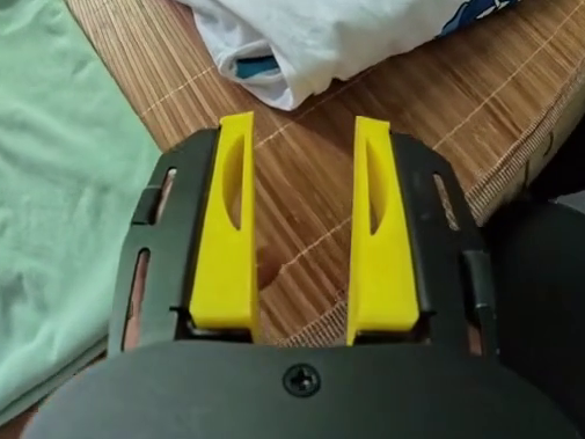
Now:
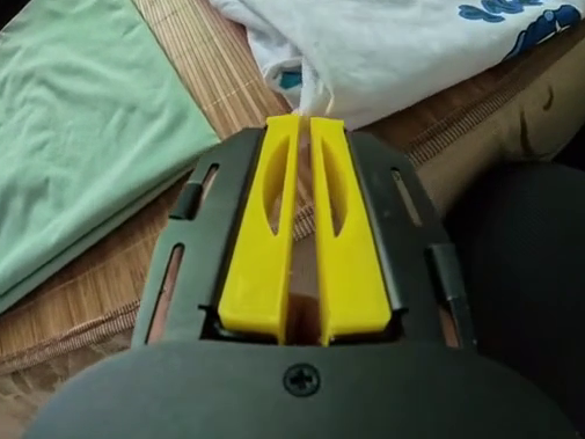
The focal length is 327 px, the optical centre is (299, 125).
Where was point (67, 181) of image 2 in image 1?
[44, 277]
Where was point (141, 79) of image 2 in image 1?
[107, 145]
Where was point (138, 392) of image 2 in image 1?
on the gripper
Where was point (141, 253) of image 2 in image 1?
hidden
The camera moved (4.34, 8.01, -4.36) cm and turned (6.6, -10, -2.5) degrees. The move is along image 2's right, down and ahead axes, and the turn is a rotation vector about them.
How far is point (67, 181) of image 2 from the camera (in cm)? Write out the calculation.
Match in image 1: (44, 277)
Lens distortion: too large to triangulate
Depth by eye ~ 24.9 cm
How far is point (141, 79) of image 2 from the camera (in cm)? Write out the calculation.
Match in image 1: (107, 145)
Lens distortion: too large to triangulate
Depth by eye ~ 28.6 cm
